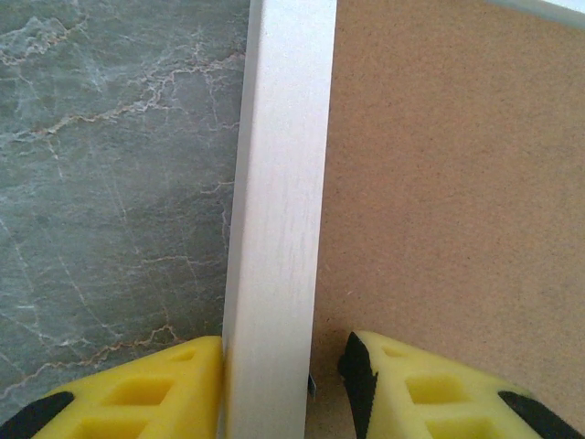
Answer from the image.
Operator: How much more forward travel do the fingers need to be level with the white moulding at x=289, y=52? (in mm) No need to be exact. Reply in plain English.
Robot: Something like 23mm.
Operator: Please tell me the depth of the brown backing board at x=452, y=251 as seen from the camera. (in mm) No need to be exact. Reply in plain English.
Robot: Close to 114mm.
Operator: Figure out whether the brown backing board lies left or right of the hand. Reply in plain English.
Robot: Confirmed: right.
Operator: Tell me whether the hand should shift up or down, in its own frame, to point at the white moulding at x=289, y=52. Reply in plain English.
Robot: Go up.
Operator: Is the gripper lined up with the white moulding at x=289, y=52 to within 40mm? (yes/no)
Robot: no
